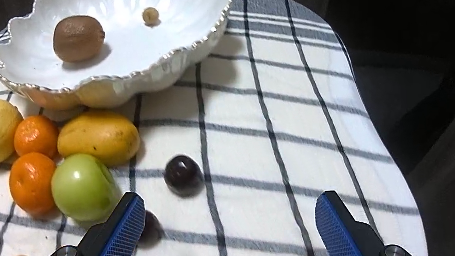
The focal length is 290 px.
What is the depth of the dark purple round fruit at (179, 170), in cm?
21.2
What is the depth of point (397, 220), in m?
0.189
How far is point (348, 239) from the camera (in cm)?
8.0
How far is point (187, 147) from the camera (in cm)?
23.8
